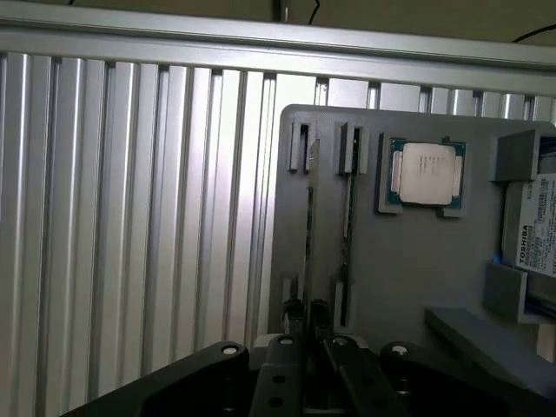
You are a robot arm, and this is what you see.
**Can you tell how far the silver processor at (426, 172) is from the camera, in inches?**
9.3 inches

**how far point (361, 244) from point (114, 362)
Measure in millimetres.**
209 millimetres

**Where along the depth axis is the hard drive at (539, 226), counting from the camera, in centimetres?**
21.0 centimetres

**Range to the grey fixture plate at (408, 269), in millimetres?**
250 millimetres

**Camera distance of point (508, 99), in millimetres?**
258 millimetres

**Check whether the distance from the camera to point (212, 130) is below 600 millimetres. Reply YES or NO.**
YES

